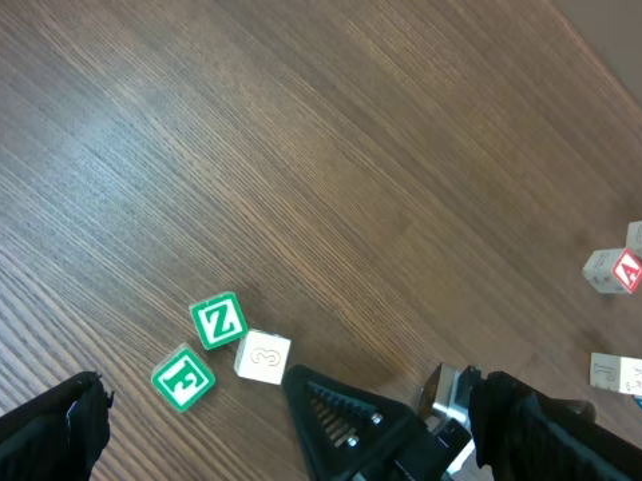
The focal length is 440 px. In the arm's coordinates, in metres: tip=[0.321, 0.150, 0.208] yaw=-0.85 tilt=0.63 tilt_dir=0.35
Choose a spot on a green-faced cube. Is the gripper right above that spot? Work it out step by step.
Green-faced cube: at (217, 313)
Going straight down, the gripper lands at: (218, 330)
Gap right in the picture ≈ -0.001 m
Gap up in the picture ≈ 0.011 m
Picture right, in the arm's axes = (cos(yaw), sin(yaw)) = (cos(-0.85), sin(-0.85)) = (0.660, -0.751)
Picture up, in the arm's axes = (-sin(yaw), cos(yaw)) = (0.751, 0.660)
Move = gap right · picture right + gap up · picture up = -0.001 · (0.660, -0.751) + 0.011 · (0.751, 0.660) = (0.008, 0.008) m
New position = tip + move = (0.321, 0.150) + (0.008, 0.008) = (0.329, 0.158) m
Distance to move = √(0.008² + 0.008²) = 0.011 m
Lined up (within 0.02 m)? 0.011 < 0.02, so yes
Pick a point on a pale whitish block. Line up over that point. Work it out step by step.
Pale whitish block: at (264, 348)
Going straight down, the gripper lands at: (218, 330)
Gap right in the picture ≈ 0.030 m
Gap up in the picture ≈ -0.011 m
Picture right, in the arm's axes = (cos(yaw), sin(yaw)) = (cos(-0.85), sin(-0.85)) = (0.660, -0.751)
Picture up, in the arm's axes = (-sin(yaw), cos(yaw)) = (0.751, 0.660)
Move = gap right · picture right + gap up · picture up = 0.030 · (0.660, -0.751) + (-0.011) · (0.751, 0.660) = (0.012, -0.030) m
New position = tip + move = (0.321, 0.150) + (0.012, -0.030) = (0.333, 0.120) m
Distance to move = √(0.012² + (-0.030)²) = 0.032 m
Lined up to begin with (within 0.02 m)? 0.032 ≥ 0.02, so no
